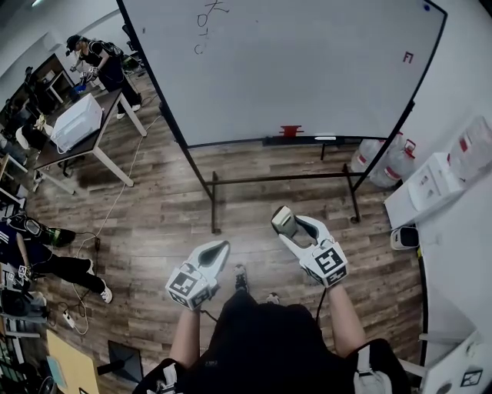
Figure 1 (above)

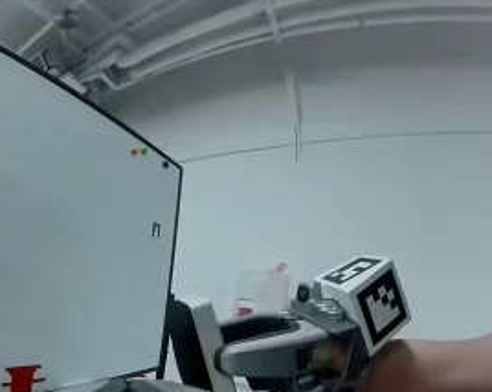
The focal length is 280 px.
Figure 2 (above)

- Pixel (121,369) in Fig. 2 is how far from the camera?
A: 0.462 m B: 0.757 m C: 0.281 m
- B
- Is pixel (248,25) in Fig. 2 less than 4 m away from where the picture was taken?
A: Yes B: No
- A
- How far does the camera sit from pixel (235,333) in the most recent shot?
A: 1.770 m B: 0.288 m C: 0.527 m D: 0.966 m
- B
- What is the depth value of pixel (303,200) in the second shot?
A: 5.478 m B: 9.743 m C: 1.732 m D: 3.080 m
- C
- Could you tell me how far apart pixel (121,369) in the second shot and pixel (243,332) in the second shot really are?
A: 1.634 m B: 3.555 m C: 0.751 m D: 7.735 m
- C
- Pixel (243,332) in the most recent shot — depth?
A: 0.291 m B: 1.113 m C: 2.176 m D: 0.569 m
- A
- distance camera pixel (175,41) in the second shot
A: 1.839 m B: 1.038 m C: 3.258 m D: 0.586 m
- A
